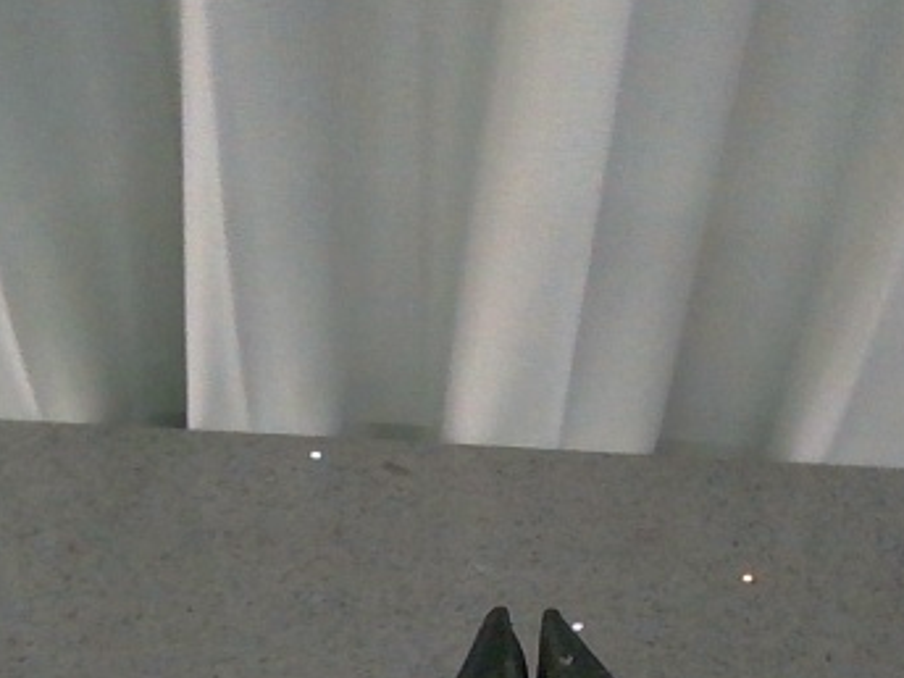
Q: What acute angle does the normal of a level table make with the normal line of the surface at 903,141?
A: 90 deg
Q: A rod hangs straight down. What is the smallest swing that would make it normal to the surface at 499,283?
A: 88 deg
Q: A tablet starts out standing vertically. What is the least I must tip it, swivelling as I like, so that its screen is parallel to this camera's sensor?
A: 29 deg
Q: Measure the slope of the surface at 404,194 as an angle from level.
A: 90 deg
